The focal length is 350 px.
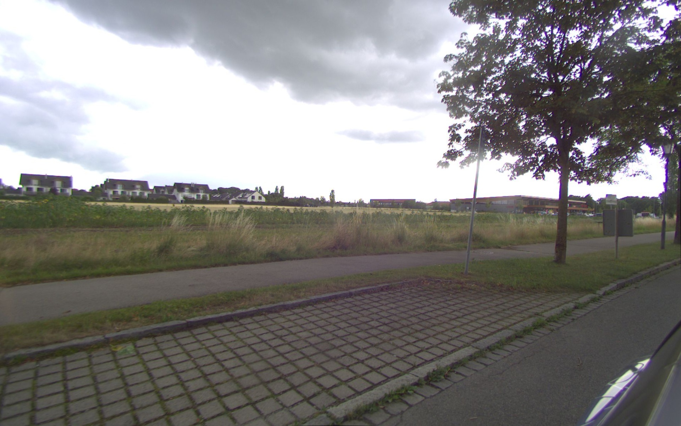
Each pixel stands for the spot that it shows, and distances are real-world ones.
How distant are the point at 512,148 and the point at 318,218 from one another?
22515 mm

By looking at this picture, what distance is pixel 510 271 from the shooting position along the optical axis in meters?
7.50

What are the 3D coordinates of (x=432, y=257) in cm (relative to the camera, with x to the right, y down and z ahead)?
(263, 126, 958)

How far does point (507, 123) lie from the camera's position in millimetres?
10810

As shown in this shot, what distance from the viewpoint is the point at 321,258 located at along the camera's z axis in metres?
8.77

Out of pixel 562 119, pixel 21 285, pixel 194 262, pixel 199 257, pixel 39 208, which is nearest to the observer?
pixel 21 285

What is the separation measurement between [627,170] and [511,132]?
13.7 m

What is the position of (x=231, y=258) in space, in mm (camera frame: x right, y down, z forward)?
(-2402, 1101, 8068)

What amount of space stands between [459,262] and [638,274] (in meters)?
3.75

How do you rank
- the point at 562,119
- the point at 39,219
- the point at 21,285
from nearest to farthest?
1. the point at 21,285
2. the point at 562,119
3. the point at 39,219

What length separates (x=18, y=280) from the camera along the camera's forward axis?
5.74m

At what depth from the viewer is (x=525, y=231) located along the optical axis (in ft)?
55.8

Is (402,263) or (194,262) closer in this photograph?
(194,262)

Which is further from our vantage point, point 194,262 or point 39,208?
point 39,208

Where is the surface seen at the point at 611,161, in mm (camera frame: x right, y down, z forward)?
(13679, -2254, 17480)

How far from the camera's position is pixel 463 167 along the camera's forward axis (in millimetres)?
9723

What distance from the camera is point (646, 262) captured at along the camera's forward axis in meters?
9.17

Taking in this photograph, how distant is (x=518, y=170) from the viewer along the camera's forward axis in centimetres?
1045

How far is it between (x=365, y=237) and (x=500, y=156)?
4.69m

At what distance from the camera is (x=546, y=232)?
18481 millimetres

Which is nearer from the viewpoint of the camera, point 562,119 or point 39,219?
point 562,119

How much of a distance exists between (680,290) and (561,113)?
396cm

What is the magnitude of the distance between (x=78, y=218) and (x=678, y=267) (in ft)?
84.7
